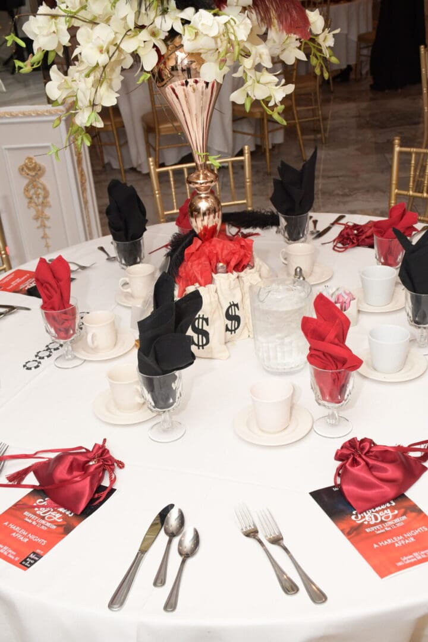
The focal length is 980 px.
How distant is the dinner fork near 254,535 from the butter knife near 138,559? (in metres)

That's roughly 0.19 m.

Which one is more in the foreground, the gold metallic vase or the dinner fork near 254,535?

The dinner fork is nearer.

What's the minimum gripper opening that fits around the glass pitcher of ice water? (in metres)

Around 0.12 m across.

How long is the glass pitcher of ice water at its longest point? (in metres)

Somewhere around 0.19 m.

